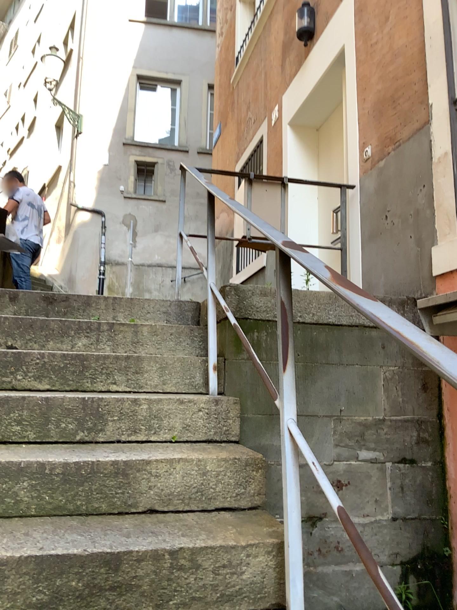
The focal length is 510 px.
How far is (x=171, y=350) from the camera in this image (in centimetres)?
245

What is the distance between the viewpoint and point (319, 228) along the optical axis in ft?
16.1

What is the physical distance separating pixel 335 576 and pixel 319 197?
11.7ft

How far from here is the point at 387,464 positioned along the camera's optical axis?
239cm

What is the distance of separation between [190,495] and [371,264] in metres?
2.18

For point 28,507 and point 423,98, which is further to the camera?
point 423,98

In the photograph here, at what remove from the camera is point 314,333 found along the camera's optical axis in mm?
2420

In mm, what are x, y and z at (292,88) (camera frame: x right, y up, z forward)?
(585, 1986, 4672)

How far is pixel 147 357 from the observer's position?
2.34 metres

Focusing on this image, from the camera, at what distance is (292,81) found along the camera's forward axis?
4.70m

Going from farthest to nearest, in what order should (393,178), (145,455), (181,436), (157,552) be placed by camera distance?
(393,178)
(181,436)
(145,455)
(157,552)

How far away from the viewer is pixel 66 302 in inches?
106

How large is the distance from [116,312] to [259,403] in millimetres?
950

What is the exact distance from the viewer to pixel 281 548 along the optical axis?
1.32 metres

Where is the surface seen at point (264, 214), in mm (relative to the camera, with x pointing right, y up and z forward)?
(242, 617, 3516)

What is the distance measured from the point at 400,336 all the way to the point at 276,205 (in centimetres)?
280

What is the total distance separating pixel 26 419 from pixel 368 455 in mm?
1533

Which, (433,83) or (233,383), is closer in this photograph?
(233,383)

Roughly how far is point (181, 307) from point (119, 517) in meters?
1.50

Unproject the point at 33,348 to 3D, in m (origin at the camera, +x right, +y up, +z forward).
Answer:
(-0.88, -0.20, 2.27)

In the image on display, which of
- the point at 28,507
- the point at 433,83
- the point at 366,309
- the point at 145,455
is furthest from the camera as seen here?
the point at 433,83

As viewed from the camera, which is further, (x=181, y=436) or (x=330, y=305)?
(x=330, y=305)

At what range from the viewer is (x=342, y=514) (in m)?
0.88
